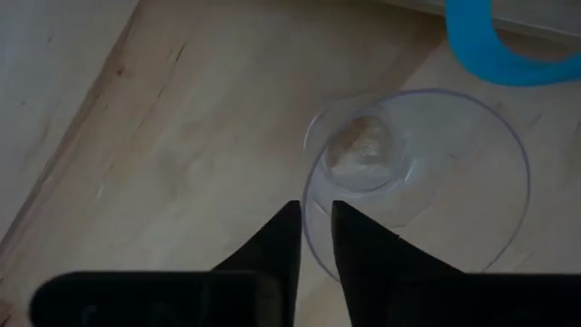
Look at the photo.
Input: Distance from the surface at 231,93 to the surface at 278,128?
Output: Roughly 3.3 cm.
Input: Based on this photo, what's the distance between the surface at 140,63 and the surface at 241,127?
Output: Best guess: 6.6 cm.
Input: what is distance of the surface at 355,199 to the camera
Output: It's roughly 18.3 cm from the lens.
Input: does the surface at 140,63 sit further than 30 cm away from the lens
Output: No
